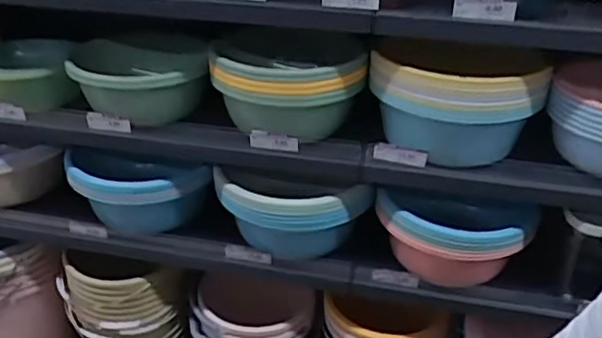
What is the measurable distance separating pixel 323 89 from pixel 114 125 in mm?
514

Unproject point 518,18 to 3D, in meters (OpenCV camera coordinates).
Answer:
(0.382, -0.264, 1.037)

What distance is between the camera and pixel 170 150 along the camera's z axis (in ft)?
4.547

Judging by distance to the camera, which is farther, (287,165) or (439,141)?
(287,165)

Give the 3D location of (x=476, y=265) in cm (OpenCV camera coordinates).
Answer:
(37.9, 20.8, 127.4)

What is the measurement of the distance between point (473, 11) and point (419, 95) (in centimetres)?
17.9

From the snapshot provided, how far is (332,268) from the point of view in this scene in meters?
1.377

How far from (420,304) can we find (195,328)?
63.9 cm

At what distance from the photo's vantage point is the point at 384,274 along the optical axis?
1.356 m

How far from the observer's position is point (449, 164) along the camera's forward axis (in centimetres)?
118.0

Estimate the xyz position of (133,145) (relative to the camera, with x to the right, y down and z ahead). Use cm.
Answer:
(-39.9, -5.5, 141.2)

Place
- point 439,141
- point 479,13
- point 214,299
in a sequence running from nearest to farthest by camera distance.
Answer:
point 479,13, point 439,141, point 214,299

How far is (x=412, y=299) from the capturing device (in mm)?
1379

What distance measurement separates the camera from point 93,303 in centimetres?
161.4

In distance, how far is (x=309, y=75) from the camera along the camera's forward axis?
1.146 m

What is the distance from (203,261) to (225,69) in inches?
20.03

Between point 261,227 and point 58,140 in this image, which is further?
point 58,140

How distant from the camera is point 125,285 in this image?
1.577 meters

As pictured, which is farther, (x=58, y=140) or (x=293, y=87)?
(x=58, y=140)

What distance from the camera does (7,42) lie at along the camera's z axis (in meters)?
1.631

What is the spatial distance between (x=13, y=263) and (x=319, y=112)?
3.537 ft

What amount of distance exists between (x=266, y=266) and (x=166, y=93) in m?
0.467

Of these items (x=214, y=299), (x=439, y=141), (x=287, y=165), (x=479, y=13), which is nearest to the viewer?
(x=479, y=13)
